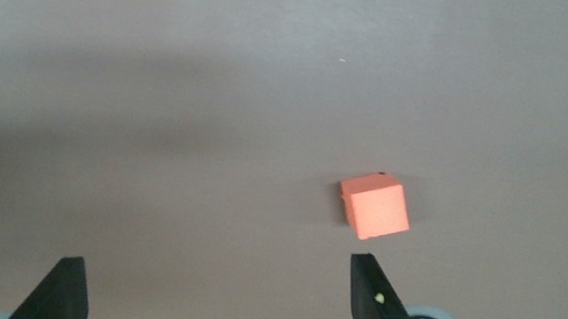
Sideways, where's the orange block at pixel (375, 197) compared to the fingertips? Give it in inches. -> Right: 6.5 inches.
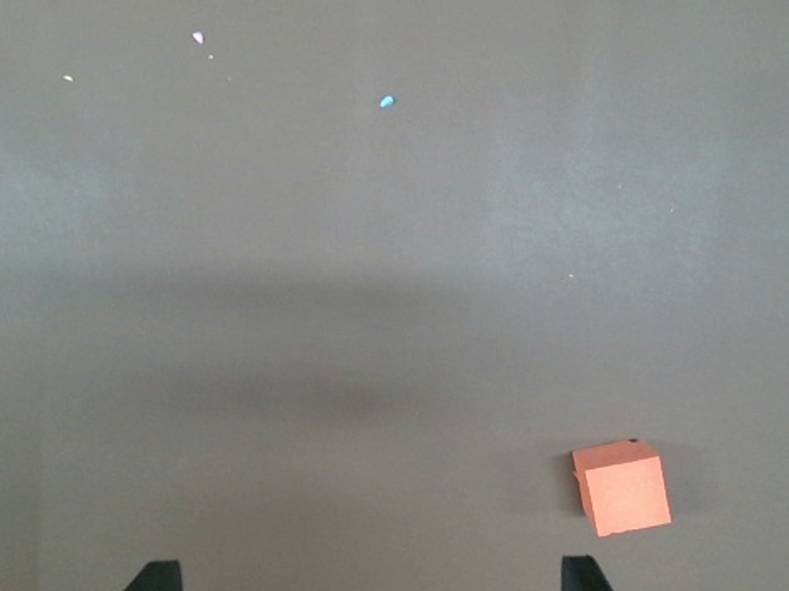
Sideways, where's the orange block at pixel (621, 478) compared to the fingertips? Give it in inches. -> Right: 7.2 inches.
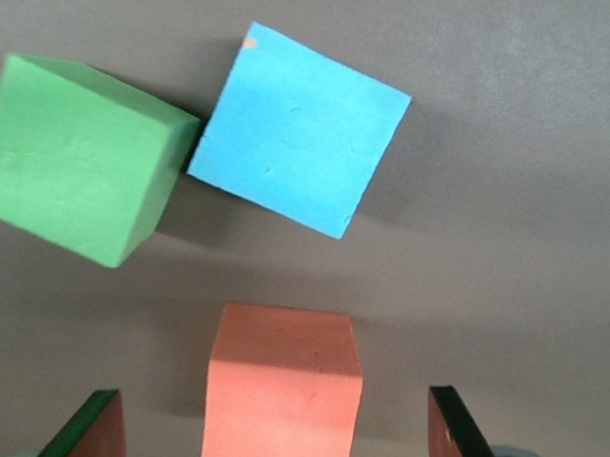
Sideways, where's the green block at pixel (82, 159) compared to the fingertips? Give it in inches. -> Left: 2.8 inches.
